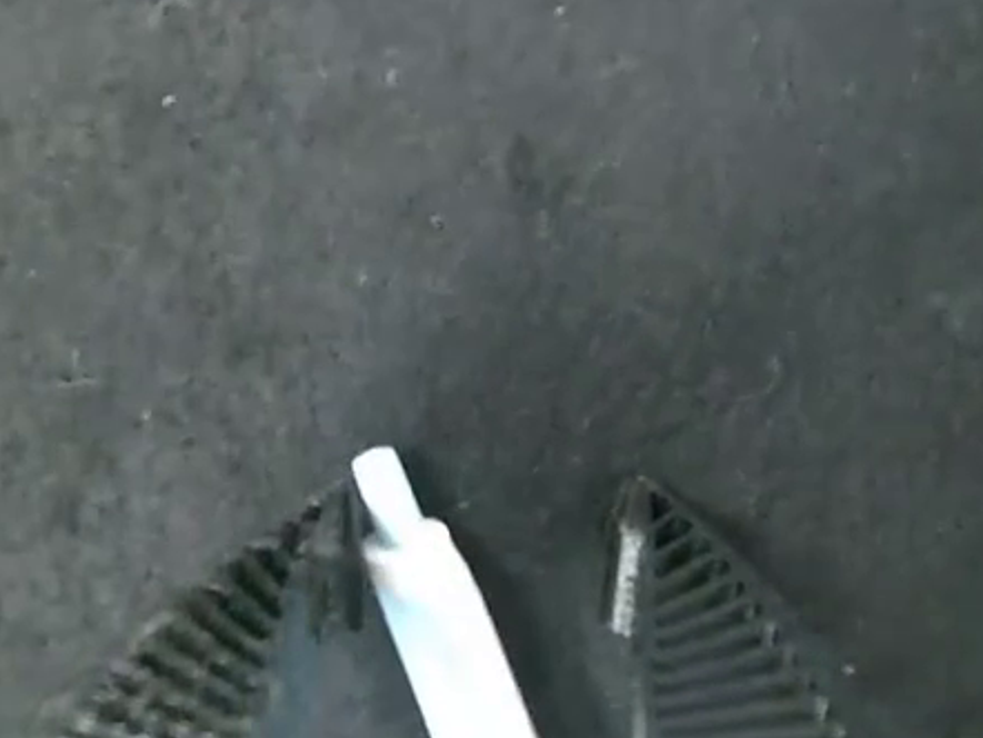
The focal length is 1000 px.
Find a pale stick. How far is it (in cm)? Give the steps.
Pixel: (459, 723)
Edges: (421, 712), (513, 677)
Apparent span = √((513 - 421)² + (712 - 677)²) = 98 px
Physical span ≈ 1.2 cm
Distance from the camera = focal length × physical span / apparent span = 1000 × 1.2 / 98 = 12.2 cm
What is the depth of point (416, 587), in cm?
12.2
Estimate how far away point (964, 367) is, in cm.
12.1
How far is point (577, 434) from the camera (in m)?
0.124
